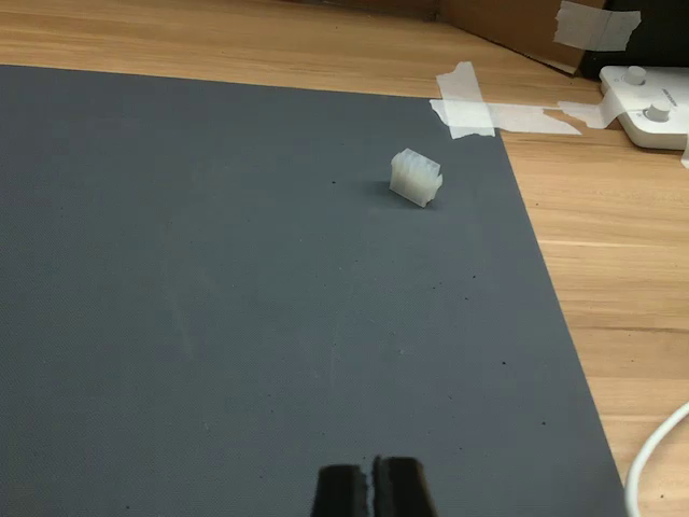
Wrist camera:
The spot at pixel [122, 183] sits 36.0 cm from the camera.
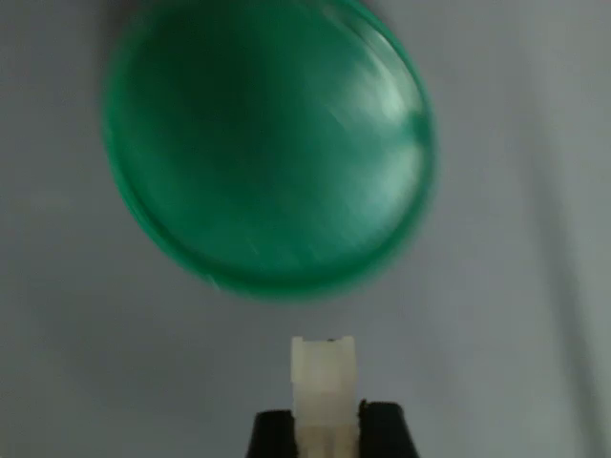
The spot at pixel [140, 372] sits 21.0 cm from the camera.
